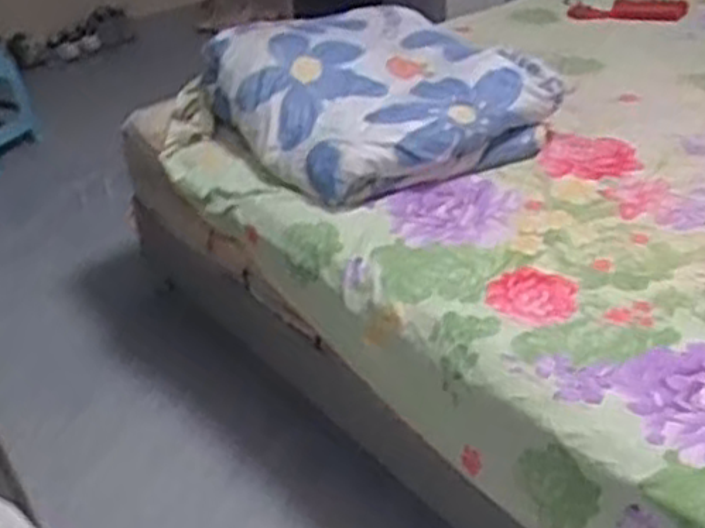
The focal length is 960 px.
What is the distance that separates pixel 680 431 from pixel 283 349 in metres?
0.778

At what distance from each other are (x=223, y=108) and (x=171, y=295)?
45.5 centimetres

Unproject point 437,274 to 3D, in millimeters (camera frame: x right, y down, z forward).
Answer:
(128, 16, 1449)

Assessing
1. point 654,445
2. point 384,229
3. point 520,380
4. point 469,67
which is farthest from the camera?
point 469,67

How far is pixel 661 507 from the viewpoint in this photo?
1.069 meters

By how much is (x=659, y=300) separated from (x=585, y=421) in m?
0.251

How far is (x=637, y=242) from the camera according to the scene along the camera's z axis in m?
1.498

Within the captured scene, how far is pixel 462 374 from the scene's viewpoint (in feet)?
4.292

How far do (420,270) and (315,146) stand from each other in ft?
1.133

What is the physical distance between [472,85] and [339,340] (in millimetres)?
530

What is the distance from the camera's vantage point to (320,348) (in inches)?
63.31

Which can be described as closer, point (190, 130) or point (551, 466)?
point (551, 466)

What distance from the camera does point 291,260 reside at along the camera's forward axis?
1.590m

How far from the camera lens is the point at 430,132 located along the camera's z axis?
5.475 feet

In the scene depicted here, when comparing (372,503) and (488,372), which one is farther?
(372,503)

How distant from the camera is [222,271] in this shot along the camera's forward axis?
1.807m

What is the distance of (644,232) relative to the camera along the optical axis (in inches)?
59.70

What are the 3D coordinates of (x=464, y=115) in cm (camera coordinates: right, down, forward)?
(19.7, -26.3, 168.9)

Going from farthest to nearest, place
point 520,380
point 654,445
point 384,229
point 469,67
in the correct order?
point 469,67 → point 384,229 → point 520,380 → point 654,445

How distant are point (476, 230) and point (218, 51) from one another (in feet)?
2.239

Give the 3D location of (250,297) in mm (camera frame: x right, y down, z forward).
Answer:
(-186, 61, 1768)

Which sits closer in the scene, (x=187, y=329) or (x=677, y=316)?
(x=677, y=316)

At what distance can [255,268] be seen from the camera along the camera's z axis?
66.81 inches
